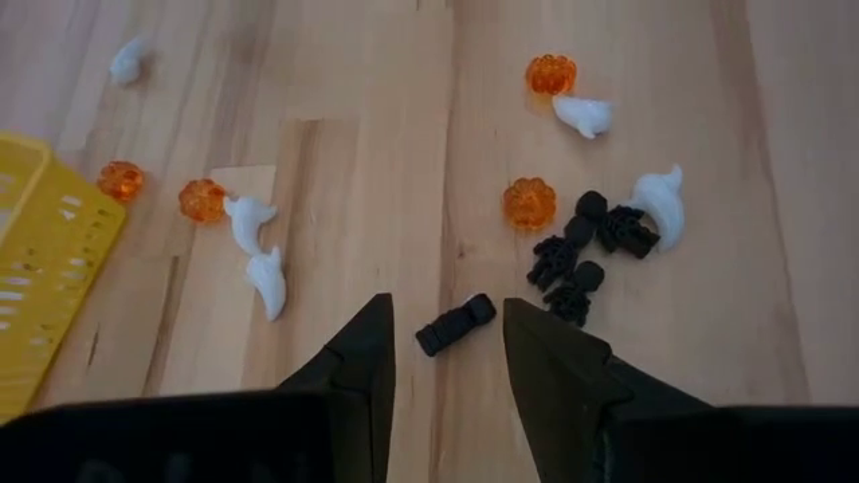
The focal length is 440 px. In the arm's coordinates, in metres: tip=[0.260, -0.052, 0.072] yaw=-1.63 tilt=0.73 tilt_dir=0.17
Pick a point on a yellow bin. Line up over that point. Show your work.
Yellow bin: at (39, 274)
Where the gripper would land: (493, 355)
Offset right in the picture ≈ -0.211 m
Offset up in the picture ≈ 0.038 m
Picture right, in the arm's axes = (cos(yaw), sin(yaw)) = (cos(-1.63), sin(-1.63)) = (-0.059, -0.998)
Picture up, in the arm's axes = (-sin(yaw), cos(yaw)) = (0.998, -0.059)
Move = offset right × picture right + offset up × picture up = -0.211 × (-0.059, -0.998) + 0.038 × (0.998, -0.059) = (0.050, 0.208) m
Goal = tip + move = (0.260, -0.052) + (0.050, 0.208) = (0.310, 0.156) m
Length of the move = √(0.050² + 0.208²) = 0.214 m
Lined up before the move (within 0.02 m)? 0.214 ≥ 0.02, so no
